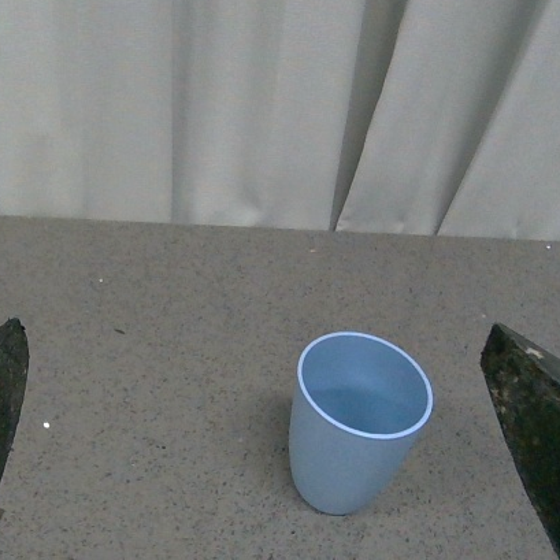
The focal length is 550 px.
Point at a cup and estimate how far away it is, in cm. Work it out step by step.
Pixel: (363, 396)
Edge pixels: (348, 512), (371, 335)
Size in pixels = √((371 - 348)² + (512 - 335)²) = 178 px
Real size ≈ 11.3 cm
Distance from the camera = focal length · real size / size in pixels = 550 · 11.3 / 178 = 34.9 cm
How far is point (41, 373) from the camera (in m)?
0.444
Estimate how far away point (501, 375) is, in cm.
9.4
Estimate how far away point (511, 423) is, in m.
0.091
